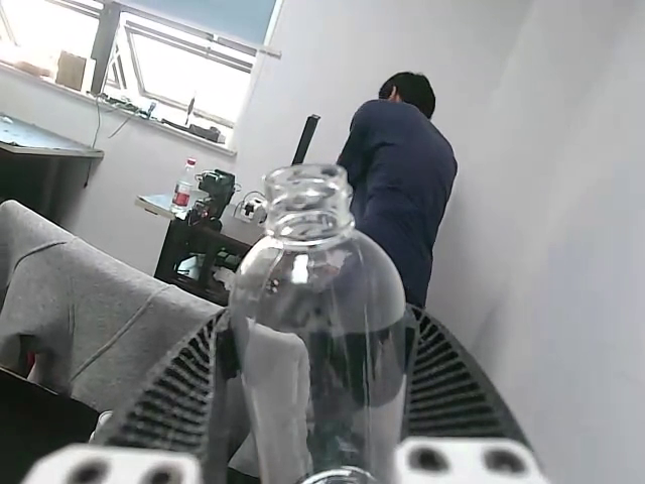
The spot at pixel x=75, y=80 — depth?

Looks like 252cm.

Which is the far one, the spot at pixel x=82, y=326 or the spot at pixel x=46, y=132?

the spot at pixel x=46, y=132

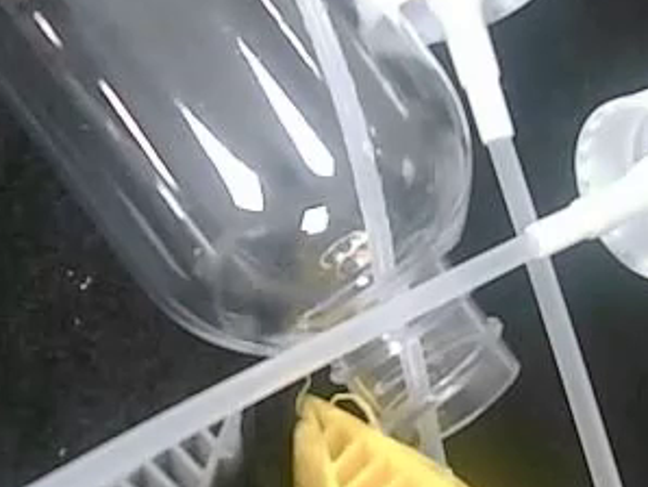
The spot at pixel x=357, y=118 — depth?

Looks like 11cm.

